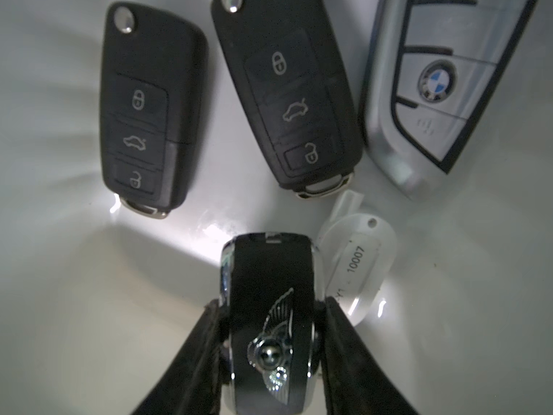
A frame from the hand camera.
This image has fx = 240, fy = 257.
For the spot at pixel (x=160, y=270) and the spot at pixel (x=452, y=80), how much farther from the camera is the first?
0.043 meters
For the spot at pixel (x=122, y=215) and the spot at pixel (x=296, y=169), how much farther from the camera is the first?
0.024 meters
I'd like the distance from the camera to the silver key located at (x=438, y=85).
0.088 meters
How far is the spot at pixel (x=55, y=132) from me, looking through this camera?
0.101 meters
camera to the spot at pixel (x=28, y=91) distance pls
0.095 meters
